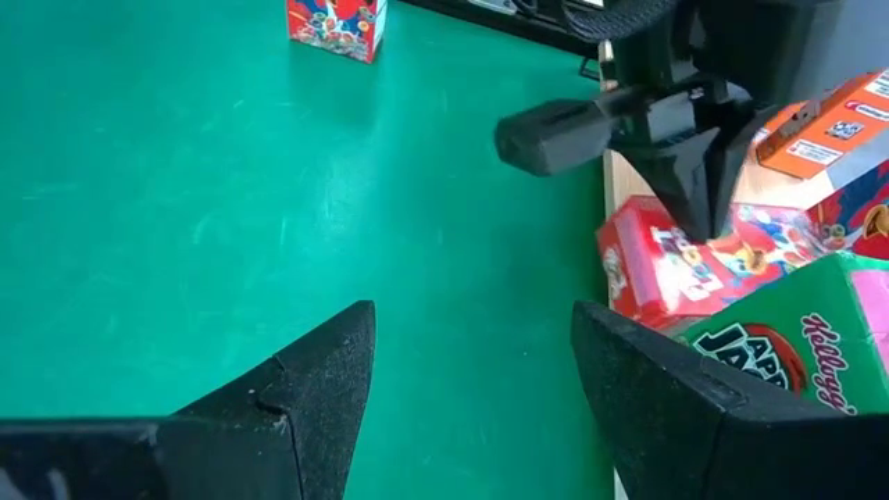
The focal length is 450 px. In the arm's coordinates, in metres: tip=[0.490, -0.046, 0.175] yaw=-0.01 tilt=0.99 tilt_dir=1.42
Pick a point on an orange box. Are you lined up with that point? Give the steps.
Orange box: pixel (820, 129)
Spot straight below the gripper: (396, 455)
Offset right in the image ~ 0.277 m
Offset up in the image ~ 0.206 m
Image right, in the arm's axes = (cos(yaw), sin(yaw)) = (cos(-0.01), sin(-0.01)) = (1.000, -0.010)
Image up, in the arm's axes = (-sin(yaw), cos(yaw)) = (0.010, 1.000)
Move = offset right * image right + offset up * image up = 0.277 * (1.000, -0.010) + 0.206 * (0.010, 1.000) = (0.279, 0.203) m
Goal = tip + move = (0.490, -0.046) + (0.279, 0.203) = (0.769, 0.157) m
Distance to move = sqrt(0.279**2 + 0.203**2) = 0.345 m
Lined up (within 0.02 m)? 0.345 >= 0.02, so no
